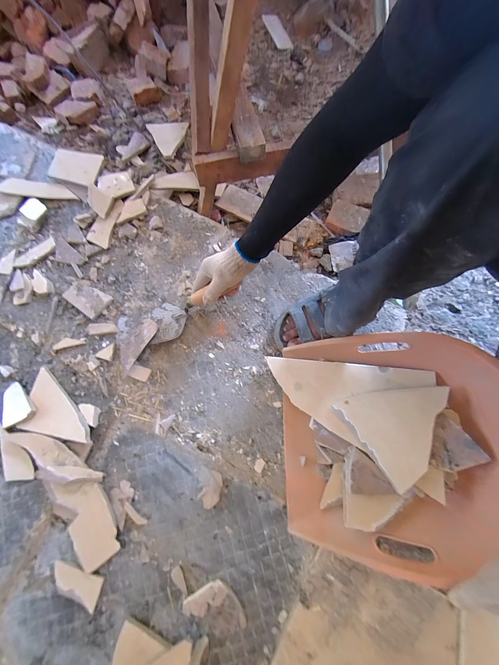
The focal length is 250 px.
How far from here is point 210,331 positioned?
1.967ft

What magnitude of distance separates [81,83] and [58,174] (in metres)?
0.439

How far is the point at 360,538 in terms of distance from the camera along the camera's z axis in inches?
17.43

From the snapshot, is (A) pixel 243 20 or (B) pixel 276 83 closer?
(A) pixel 243 20

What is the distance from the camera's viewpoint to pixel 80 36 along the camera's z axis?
2.855 ft

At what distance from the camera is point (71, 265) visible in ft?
2.082

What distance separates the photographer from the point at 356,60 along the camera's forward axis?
40.71 inches

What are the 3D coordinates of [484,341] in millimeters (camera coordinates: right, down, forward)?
(562, 22, 586)

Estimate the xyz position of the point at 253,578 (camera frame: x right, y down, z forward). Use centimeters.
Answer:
(0.8, 47.1, 46.9)

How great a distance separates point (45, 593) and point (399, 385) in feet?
2.636

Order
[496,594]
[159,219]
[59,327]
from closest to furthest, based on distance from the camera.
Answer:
[496,594]
[59,327]
[159,219]

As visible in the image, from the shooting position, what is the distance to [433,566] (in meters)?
0.396

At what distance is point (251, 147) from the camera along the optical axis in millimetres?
543

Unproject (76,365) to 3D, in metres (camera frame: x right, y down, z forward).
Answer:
(-0.409, 0.079, 0.581)

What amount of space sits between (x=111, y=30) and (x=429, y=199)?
1318mm

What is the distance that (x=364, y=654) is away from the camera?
0.430 meters

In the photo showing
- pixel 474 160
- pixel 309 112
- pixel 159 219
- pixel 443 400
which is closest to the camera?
pixel 474 160

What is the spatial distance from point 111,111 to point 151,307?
78.6 centimetres

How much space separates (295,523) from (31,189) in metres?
1.047

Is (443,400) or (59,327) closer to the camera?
(443,400)

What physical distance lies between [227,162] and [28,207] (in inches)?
21.52

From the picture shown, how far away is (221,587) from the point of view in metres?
0.465
